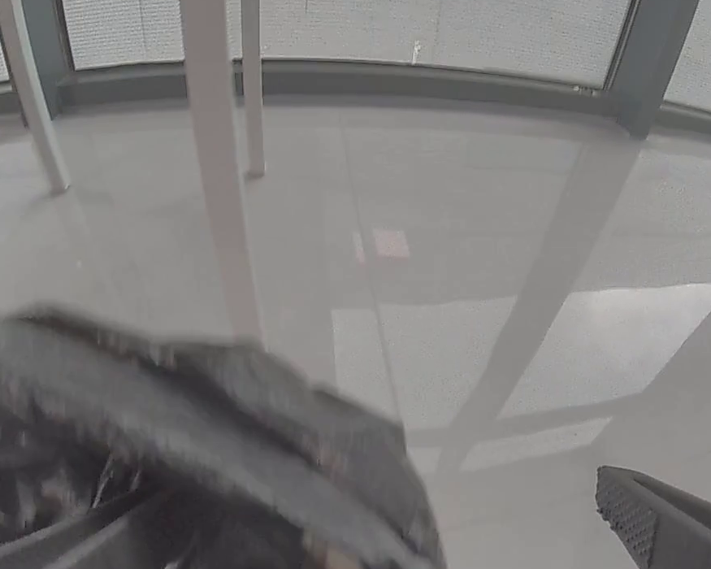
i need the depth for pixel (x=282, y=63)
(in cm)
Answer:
Approximately 91.0cm.
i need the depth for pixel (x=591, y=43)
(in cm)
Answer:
Approximately 92.7cm.
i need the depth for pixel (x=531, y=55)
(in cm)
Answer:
Approximately 95.3cm.
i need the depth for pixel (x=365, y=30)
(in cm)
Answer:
Approximately 89.5cm.
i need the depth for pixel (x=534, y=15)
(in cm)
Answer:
Approximately 88.0cm.
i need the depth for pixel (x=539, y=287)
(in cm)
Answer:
Approximately 51.0cm.
